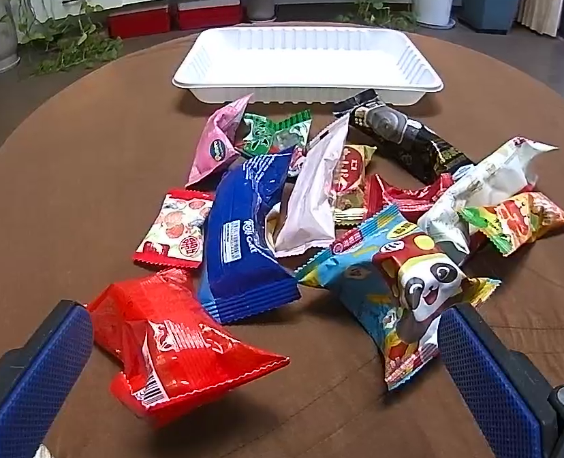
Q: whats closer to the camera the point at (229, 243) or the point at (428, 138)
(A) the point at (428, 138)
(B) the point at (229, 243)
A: B
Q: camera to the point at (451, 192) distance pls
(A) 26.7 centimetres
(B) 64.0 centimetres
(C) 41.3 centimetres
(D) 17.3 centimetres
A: A
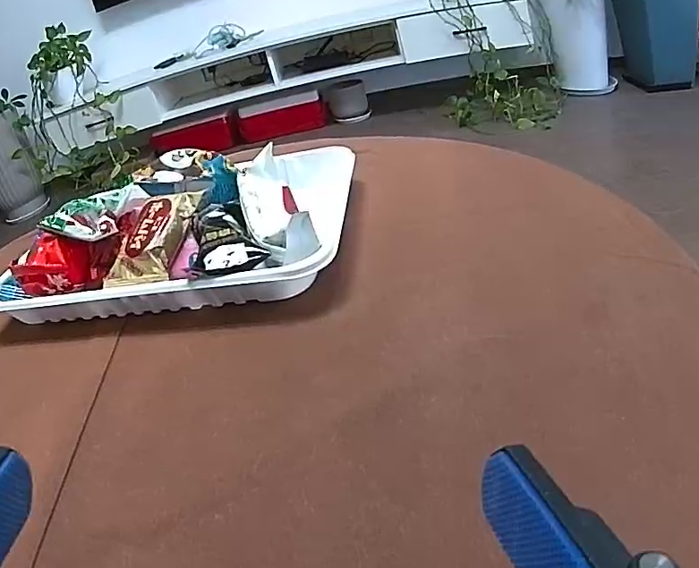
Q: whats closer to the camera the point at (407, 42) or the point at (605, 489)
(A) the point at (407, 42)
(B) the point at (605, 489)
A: B
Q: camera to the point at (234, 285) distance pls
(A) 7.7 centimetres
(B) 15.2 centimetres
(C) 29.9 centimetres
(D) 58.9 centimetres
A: C
